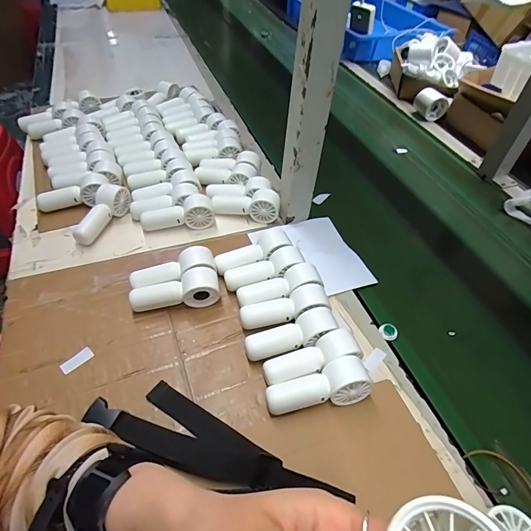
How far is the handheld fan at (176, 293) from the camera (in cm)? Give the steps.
Edges: (128, 301), (219, 283)
Real size ≈ 11.7 cm
Size in pixels = √((219 - 128)² + (301 - 283)²) = 93 px
Focal length ≈ 370 px
Depth = focal length · real size / size in pixels = 370 · 11.7 / 93 = 46.5 cm
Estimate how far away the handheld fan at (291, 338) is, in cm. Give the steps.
Edges: (246, 354), (334, 317)
Real size ≈ 11.2 cm
Size in pixels = √((334 - 246)² + (354 - 317)²) = 95 px
Depth = focal length · real size / size in pixels = 370 · 11.2 / 95 = 43.6 cm
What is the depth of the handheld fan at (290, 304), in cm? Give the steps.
Edges: (241, 322), (325, 293)
Real size ≈ 11.1 cm
Size in pixels = √((325 - 241)² + (322 - 293)²) = 89 px
Depth = focal length · real size / size in pixels = 370 · 11.1 / 89 = 46.1 cm
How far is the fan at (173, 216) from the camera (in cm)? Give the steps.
Edges: (140, 216), (214, 214)
Real size ≈ 11.5 cm
Size in pixels = √((214 - 140)² + (216 - 214)²) = 74 px
Depth = focal length · real size / size in pixels = 370 · 11.5 / 74 = 57.5 cm
